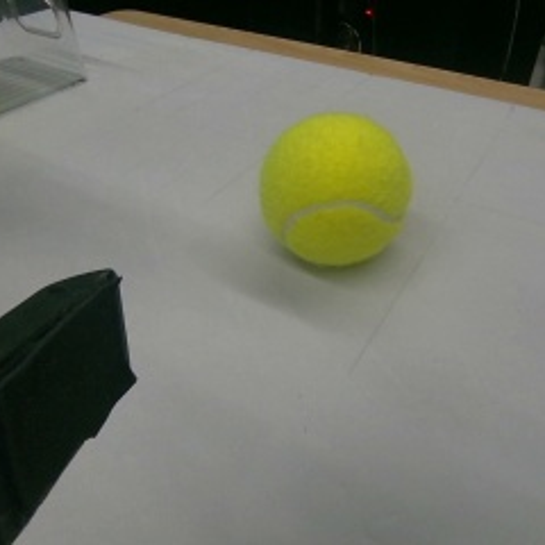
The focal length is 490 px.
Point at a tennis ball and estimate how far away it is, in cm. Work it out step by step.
Pixel: (334, 173)
Edge pixels: (336, 114), (336, 264)
Apparent size = 264 - 114 = 150 px
Physical size ~ 6.1 cm
Depth = focal length * physical size / apparent size = 490 * 6.1 / 150 = 19.9 cm
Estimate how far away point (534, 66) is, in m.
1.439
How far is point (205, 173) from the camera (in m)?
0.289
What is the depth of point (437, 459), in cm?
16.1
